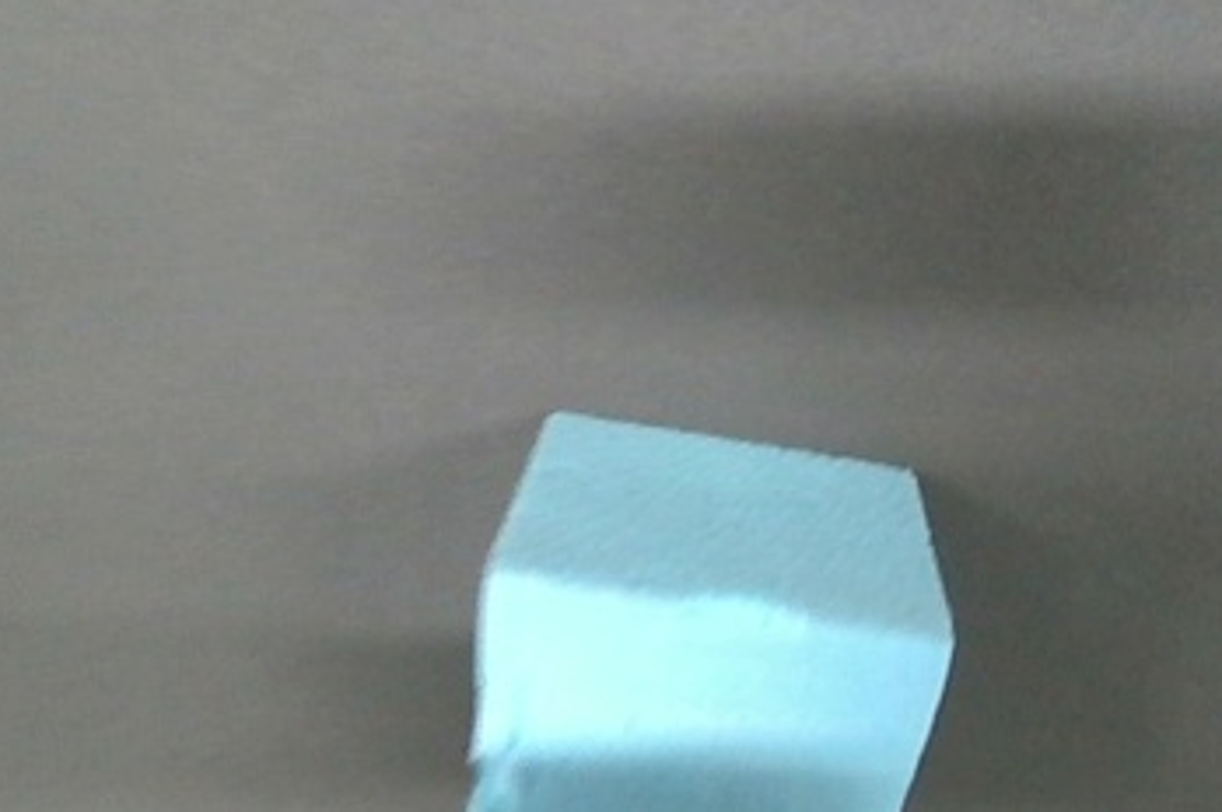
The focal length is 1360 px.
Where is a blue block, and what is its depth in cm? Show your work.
Position in the image: (702, 715)
Edges: (475, 690), (919, 757)
Apparent span = sqrt((919 - 475)^2 + (757 - 690)^2) = 449 px
Physical span: about 5.2 cm
Distance from the camera = focal length * physical span / apparent span = 1360 * 5.2 / 449 = 15.8 cm
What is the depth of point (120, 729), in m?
0.237
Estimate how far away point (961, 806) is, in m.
0.236
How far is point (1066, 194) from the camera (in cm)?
19.7
